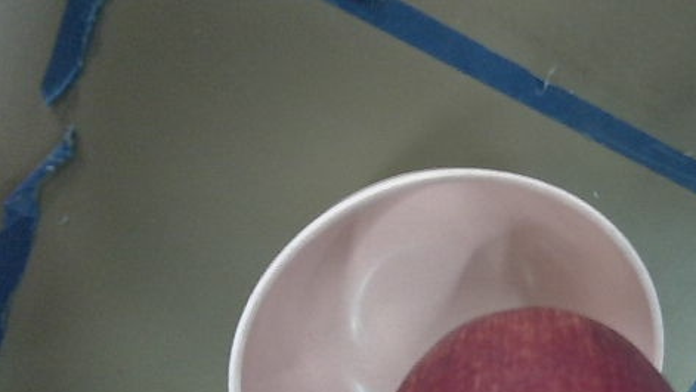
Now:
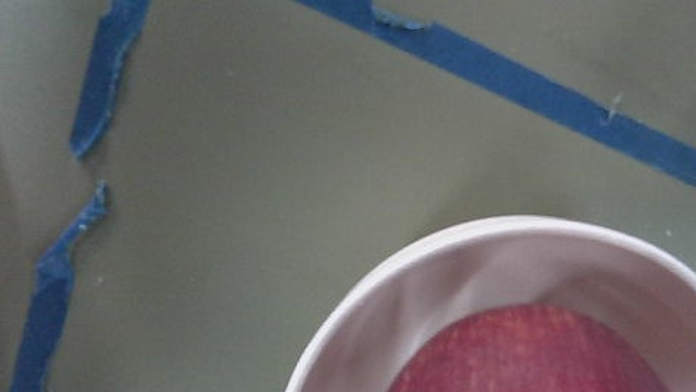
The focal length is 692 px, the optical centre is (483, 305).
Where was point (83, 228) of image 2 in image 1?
[51, 169]
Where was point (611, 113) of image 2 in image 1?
[545, 83]
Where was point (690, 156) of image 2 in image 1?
[616, 125]
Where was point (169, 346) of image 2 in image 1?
[132, 287]
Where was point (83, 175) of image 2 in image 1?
[53, 120]
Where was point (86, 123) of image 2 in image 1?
[58, 71]
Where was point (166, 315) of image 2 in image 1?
[130, 257]
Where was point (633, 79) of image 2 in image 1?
[566, 53]
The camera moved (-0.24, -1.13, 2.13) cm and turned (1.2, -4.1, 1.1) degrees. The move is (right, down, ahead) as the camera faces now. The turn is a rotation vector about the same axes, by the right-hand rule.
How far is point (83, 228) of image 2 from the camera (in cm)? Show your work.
In image 1: (51, 169)
Lens distortion: small
With the camera's turn undone = (51, 169) rotated by (-1.2, 4.1, -1.1) degrees = (116, 197)
Parallax in x = 116 - 83 = 33 px
Pixels from centre = 116 - 483 = -367 px
Depth = (focal length * move right - pixels from centre * move ahead) / parallax = (692 * (-0.24) - (-367) * 2.13) / 33 = (-166.08 - (-781.71)) / 33 = 615.63 / 33 = 18.7 cm
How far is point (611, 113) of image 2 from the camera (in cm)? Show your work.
In image 1: (545, 83)
Lens distortion: small
With the camera's turn undone = (545, 83) rotated by (-1.2, 4.1, -1.1) degrees = (591, 95)
Parallax in x = 591 - 611 = -20 px
Pixels from centre = 591 - 483 = 108 px
Depth = (focal length * move right - pixels from centre * move ahead) / parallax = (692 * (-0.24) - 108 * 2.13) / (-20) = (-166.08 - 230.04) / (-20) = -396.12 / (-20) = 19.8 cm
